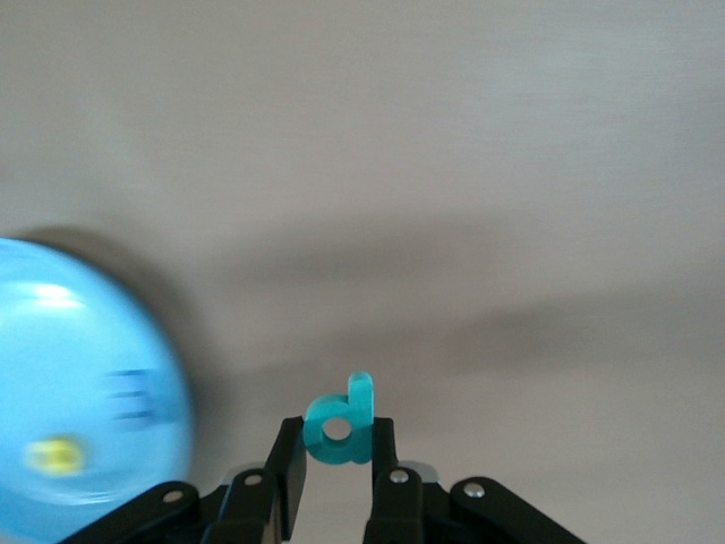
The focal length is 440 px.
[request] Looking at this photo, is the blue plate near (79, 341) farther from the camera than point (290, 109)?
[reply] yes
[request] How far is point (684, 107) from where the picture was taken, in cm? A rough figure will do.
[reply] 18 cm
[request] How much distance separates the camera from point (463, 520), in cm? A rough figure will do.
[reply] 10 cm
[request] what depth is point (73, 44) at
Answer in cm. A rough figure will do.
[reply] 22 cm
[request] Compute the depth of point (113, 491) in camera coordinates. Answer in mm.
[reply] 270 mm
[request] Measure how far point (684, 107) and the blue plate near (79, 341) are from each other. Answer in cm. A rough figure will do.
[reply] 32 cm
